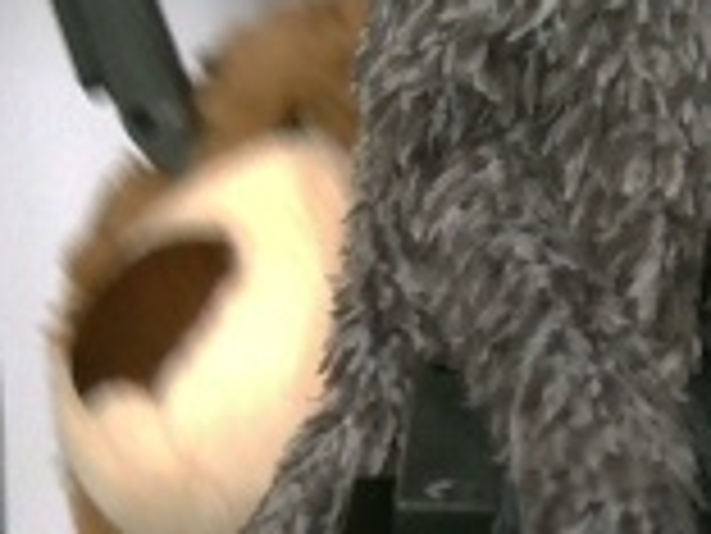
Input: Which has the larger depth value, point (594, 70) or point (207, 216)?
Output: point (207, 216)
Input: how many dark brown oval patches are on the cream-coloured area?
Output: There is one.
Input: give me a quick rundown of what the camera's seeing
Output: A brown furry plush with a cream muzzle and dark brown nose is on the left, a bit blurry. Shaggy grey fur fills most of the right side. There are dark hard parts at the top left and bottom, with a pale background on the left.
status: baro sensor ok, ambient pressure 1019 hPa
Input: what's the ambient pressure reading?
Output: The ambient pressure is 1019 hPa.
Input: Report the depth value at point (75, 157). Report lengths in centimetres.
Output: 27.2
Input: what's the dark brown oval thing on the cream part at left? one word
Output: Nose
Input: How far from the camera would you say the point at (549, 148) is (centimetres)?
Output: 9.8
